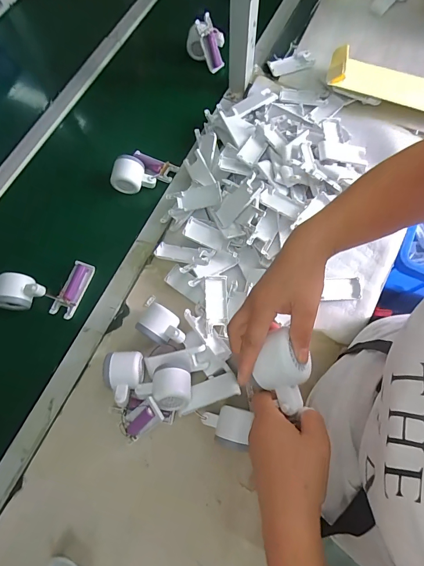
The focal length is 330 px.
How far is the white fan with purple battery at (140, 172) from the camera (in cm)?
64.3
